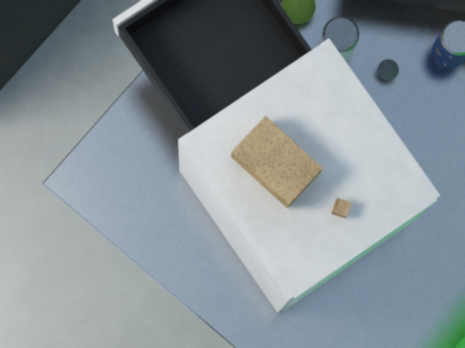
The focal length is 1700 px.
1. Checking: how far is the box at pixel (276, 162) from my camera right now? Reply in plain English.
Somewhere near 2.70 m.
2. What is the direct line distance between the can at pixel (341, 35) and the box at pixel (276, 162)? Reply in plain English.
Close to 0.42 m.
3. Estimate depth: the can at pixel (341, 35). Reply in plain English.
That's 3.04 m.
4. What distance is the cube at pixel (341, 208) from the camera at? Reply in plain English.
2.73 m or so.
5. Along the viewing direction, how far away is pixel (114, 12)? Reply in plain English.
The camera is 3.87 m from pixel (114, 12).
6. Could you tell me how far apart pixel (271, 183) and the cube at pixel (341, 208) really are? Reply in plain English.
Close to 0.12 m.
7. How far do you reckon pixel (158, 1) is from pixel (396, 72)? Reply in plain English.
~0.52 m
